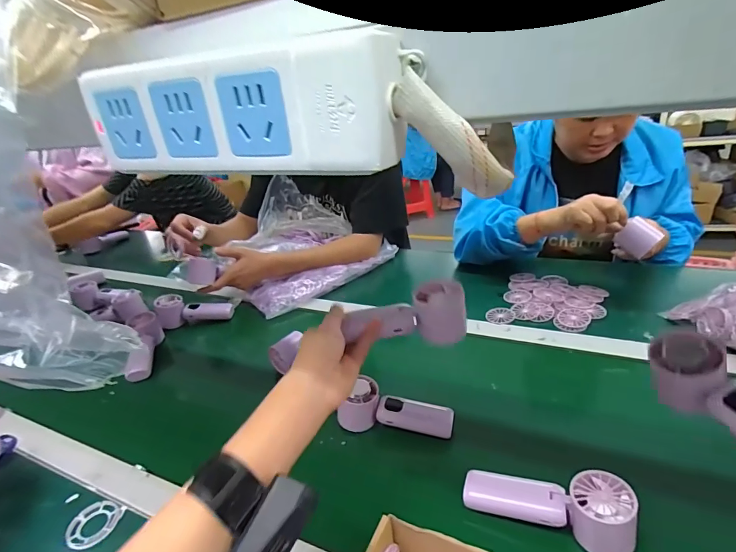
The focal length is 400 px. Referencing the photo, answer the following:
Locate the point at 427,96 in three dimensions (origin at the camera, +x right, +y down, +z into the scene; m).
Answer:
(0.022, -0.067, 0.149)

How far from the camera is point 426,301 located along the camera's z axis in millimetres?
438

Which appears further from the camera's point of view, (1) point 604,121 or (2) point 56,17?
(1) point 604,121

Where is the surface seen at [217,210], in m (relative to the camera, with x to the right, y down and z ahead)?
(-0.543, -0.236, 1.436)

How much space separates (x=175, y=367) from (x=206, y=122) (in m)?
0.796

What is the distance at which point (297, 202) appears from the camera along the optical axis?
3.755 ft

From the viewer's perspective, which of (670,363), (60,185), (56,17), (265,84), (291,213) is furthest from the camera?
(60,185)

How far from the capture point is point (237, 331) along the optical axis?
2.862 feet

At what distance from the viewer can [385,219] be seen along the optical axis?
1.029m

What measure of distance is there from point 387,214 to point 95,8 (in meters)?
0.838

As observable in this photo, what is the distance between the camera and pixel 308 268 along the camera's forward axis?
969 mm

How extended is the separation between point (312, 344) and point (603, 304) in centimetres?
59.6

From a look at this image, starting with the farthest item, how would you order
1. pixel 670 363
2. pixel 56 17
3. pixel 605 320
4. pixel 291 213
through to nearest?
pixel 291 213 > pixel 605 320 > pixel 670 363 > pixel 56 17

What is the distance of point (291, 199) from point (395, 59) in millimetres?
1024

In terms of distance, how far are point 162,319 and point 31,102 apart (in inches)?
25.85

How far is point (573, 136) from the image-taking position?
84.9cm

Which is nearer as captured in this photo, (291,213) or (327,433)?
(327,433)

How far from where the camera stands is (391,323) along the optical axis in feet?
1.427

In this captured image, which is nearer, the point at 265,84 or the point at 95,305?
the point at 265,84

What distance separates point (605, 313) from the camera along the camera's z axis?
27.27 inches

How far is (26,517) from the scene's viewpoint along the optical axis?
47.0cm

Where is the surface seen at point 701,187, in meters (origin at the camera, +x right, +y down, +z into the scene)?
(1.841, -0.491, 2.204)

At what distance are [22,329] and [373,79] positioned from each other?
28.8 centimetres
